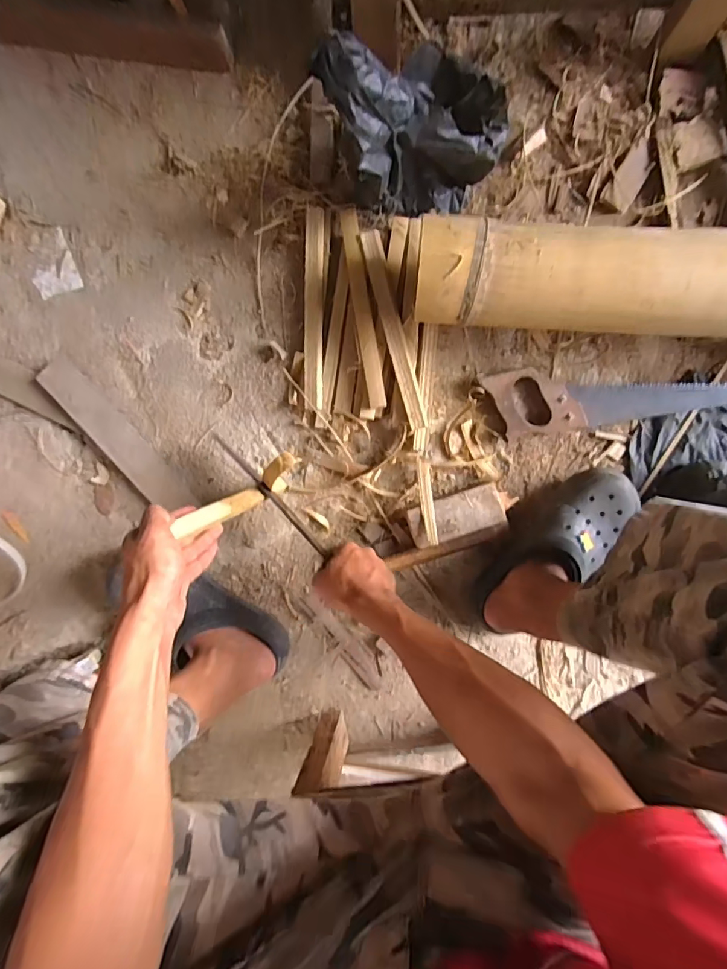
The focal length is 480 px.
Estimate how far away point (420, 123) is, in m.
0.488
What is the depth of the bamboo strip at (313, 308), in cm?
66.7
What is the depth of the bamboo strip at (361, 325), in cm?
64.8
